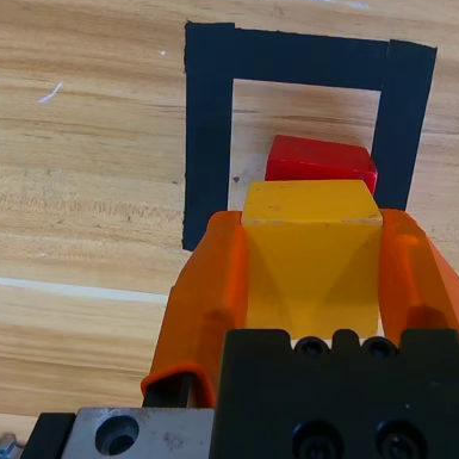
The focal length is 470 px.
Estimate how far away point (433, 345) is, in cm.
8.0
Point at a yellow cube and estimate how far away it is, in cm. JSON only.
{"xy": [311, 253], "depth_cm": 13.7}
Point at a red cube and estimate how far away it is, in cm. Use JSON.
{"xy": [320, 159], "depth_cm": 17.4}
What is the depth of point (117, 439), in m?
0.079
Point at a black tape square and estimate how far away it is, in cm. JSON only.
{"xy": [209, 121], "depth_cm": 20.3}
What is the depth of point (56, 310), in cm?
24.1
